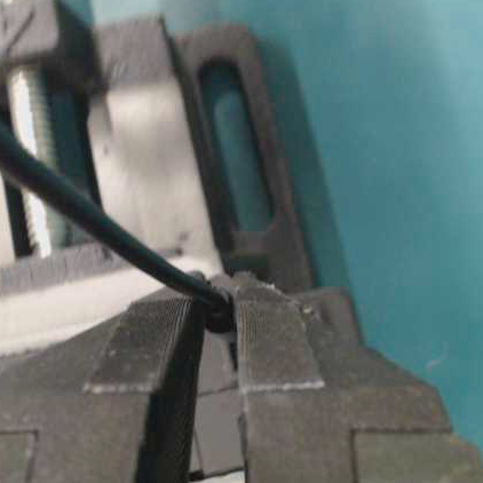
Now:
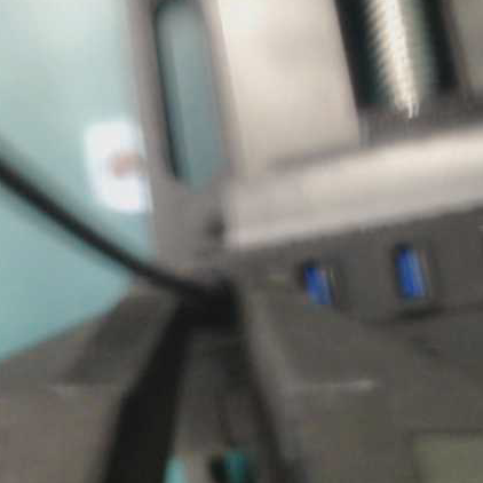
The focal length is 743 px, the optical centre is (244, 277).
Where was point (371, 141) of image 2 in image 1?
[2, 286]
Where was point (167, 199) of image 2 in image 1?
out of view
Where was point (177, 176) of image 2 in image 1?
out of view
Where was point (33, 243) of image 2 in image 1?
out of view
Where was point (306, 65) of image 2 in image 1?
out of view
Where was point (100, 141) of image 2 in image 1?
out of view
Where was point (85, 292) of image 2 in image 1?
out of view
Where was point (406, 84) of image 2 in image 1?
[42, 237]
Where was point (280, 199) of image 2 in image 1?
out of view
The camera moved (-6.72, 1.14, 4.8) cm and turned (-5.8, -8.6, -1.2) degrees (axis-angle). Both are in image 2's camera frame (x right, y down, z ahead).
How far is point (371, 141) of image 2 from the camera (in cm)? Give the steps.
In image 1: (2, 286)
Lens distortion: small
Corrected for the turn = (2, 286) rotated by (5.8, 8.6, 1.2) degrees = (120, 208)
Disparity in x = 120 - 371 = -251 px
Pixels from centre = 120 - 244 = -124 px
Depth = (focal length * move right - pixels from centre * move ahead) / disparity = (743 * (-6.72) - (-124) * 4.8) / (-251) = (-4992.96 - (-595.2)) / (-251) = -4397.76 / (-251) = 17.5 cm
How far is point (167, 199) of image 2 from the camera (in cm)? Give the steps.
In image 1: out of view, so can't triangulate
Depth: about 22.4 cm
